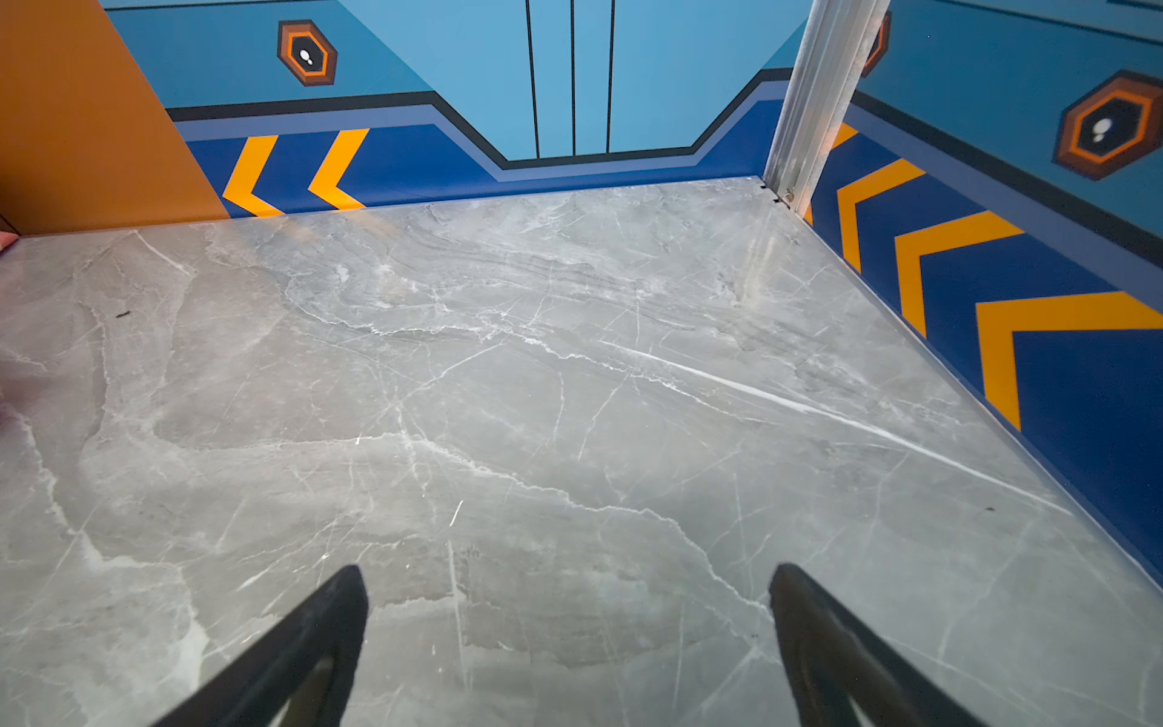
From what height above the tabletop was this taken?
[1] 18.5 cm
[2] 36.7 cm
[1] 18.5 cm

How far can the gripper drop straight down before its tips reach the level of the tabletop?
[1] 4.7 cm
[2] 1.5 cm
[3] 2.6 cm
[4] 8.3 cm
[4] 8.3 cm

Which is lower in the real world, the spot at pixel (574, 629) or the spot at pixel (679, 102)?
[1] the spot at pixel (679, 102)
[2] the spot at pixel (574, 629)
[2] the spot at pixel (574, 629)

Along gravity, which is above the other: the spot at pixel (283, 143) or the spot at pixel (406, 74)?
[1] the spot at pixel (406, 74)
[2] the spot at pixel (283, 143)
[1] the spot at pixel (406, 74)

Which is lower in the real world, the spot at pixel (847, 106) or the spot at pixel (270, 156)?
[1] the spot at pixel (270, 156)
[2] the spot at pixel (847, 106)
[1] the spot at pixel (270, 156)

